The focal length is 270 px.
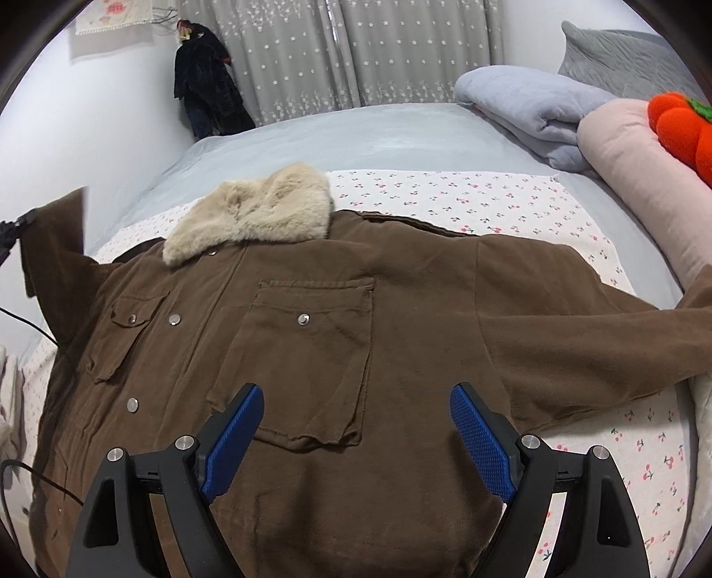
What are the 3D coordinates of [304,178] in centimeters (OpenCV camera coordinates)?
(-7.0, -17.9, 32.8)

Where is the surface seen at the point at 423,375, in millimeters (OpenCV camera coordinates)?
(44, 41, 175)

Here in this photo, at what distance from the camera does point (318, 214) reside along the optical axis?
297 mm

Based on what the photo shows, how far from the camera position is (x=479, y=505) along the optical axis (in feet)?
0.37

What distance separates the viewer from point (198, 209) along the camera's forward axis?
0.36 m

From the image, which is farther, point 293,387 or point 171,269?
point 171,269

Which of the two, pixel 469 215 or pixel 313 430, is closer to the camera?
pixel 313 430

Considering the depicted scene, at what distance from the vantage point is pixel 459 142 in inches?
21.49

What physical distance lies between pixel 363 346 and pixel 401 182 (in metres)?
0.33

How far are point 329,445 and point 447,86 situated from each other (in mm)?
2396

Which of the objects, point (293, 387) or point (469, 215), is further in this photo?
point (469, 215)

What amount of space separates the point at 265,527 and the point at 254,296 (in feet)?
0.70

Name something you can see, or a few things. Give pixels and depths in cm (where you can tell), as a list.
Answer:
- pink pillow (637,165)
- brown jacket (312,334): 22.9 cm
- chest pocket (312,356): 21.6 cm
- folded grey-blue blanket (525,111): 43.5 cm
- beige fur collar (254,218): 31.4 cm
- cherry-print sheet (467,196): 36.8 cm

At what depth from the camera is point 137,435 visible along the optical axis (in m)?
0.18

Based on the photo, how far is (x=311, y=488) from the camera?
0.459ft

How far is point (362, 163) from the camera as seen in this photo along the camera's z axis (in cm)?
50.5

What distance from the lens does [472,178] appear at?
0.41 m

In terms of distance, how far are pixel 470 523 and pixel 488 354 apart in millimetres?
107
